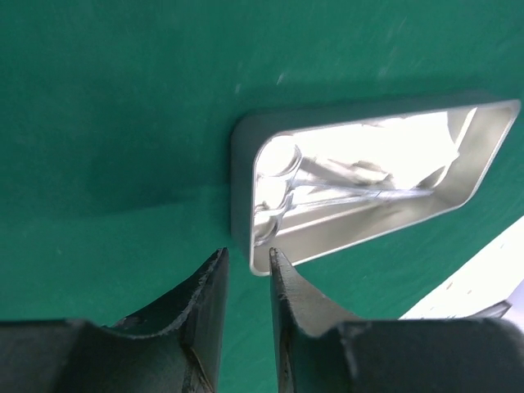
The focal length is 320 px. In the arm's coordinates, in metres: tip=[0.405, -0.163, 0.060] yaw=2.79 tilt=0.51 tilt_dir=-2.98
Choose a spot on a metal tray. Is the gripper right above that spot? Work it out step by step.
Metal tray: at (481, 120)
Where the gripper would land: (219, 203)
Gap right in the image: about 0.207 m
Gap up in the image: about 0.020 m
Image right, in the arm's axes = (cos(yaw), sin(yaw)) = (cos(2.79), sin(2.79)) = (-0.939, 0.344)
Image up, in the arm's axes = (-sin(yaw), cos(yaw)) = (-0.344, -0.939)
Move = gap right * image right + gap up * image up = 0.207 * (-0.939, 0.344) + 0.020 * (-0.344, -0.939) = (-0.201, 0.052) m
Target = tip + move = (0.405, -0.163) + (-0.201, 0.052) = (0.204, -0.111) m
Length of the move = sqrt((-0.201)^2 + 0.052^2) = 0.208 m
Lined up (within 0.02 m)? 0.208 >= 0.02, so no
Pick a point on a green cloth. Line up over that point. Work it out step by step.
Green cloth: at (124, 94)
Where the gripper would land: (219, 203)
Gap right in the image: about -0.036 m
Gap up in the image: about 0.066 m
Image right, in the arm's axes = (cos(yaw), sin(yaw)) = (cos(2.79), sin(2.79)) = (-0.939, 0.344)
Image up, in the arm's axes = (-sin(yaw), cos(yaw)) = (-0.344, -0.939)
Move = gap right * image right + gap up * image up = -0.036 * (-0.939, 0.344) + 0.066 * (-0.344, -0.939) = (0.011, -0.074) m
Target = tip + move = (0.405, -0.163) + (0.011, -0.074) = (0.416, -0.237) m
Length of the move = sqrt(0.011^2 + (-0.074)^2) = 0.075 m
Already lined up (within 0.02 m)? 0.075 >= 0.02, so no
